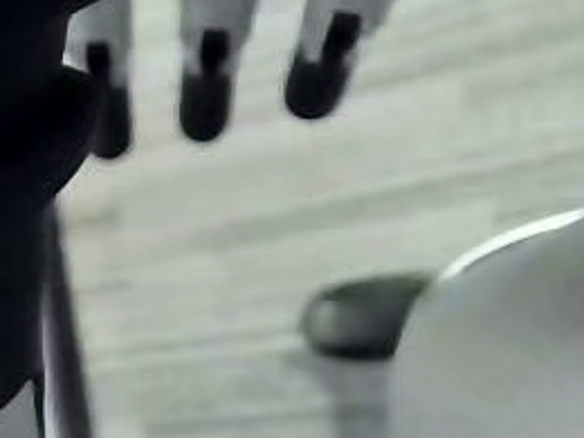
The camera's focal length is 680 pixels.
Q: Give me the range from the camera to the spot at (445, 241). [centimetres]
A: That's 61.5 cm.
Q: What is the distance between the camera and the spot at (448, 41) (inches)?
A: 24.9 in or so.
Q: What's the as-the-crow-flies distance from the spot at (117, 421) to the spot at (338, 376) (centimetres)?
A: Estimated: 22.5 cm.
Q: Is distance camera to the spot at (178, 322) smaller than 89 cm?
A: yes
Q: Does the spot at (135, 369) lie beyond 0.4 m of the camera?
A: yes
